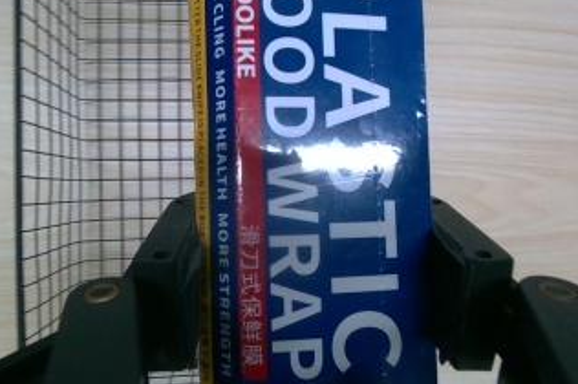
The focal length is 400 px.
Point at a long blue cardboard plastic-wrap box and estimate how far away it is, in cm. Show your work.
Pixel: (308, 77)
Endpoints: (199, 198), (429, 191)
Span in pixels = √((429 − 199)² + (198 − 191)²) = 230 px
Real span ≈ 4.5 cm
Depth = focal length × real span / span in pixels = 400 × 4.5 / 230 = 7.8 cm
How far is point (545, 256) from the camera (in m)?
0.290
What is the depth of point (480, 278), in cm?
6.7
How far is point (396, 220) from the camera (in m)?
0.076
